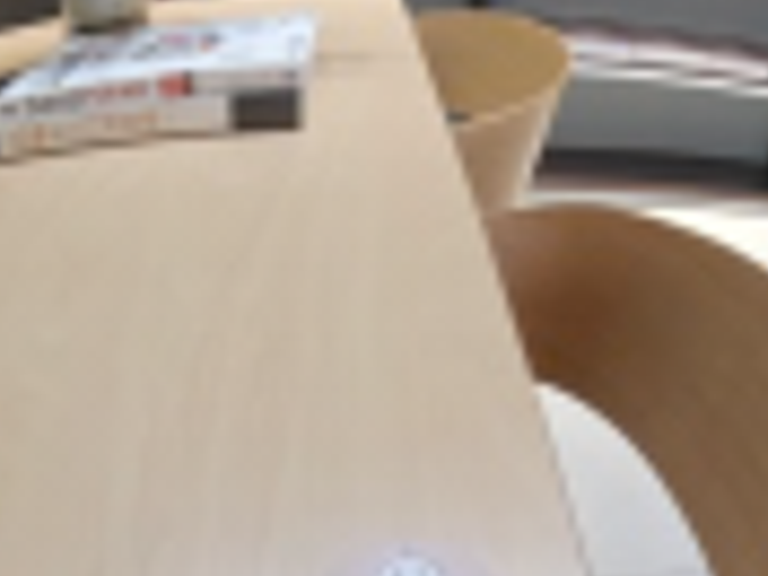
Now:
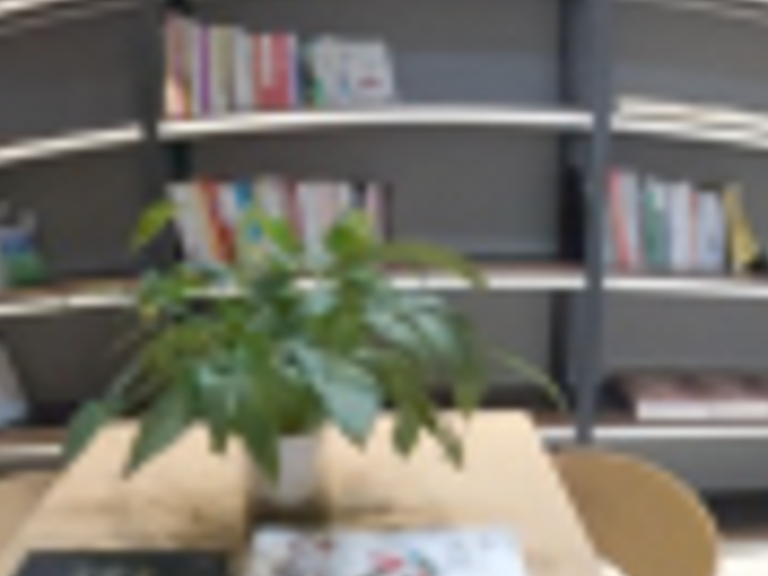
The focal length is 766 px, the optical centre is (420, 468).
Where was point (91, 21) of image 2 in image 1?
out of view
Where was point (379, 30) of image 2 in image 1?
out of view
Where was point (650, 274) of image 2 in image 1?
out of view
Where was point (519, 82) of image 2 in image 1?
out of view
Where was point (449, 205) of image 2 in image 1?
out of view
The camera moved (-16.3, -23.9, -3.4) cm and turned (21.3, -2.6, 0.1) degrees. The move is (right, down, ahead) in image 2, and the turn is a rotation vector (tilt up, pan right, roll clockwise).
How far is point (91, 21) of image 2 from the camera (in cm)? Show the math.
In image 1: out of view, so can't triangulate
Depth ≈ 182.2 cm
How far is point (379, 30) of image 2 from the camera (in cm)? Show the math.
In image 1: out of view, so can't triangulate
Depth ≈ 190.6 cm
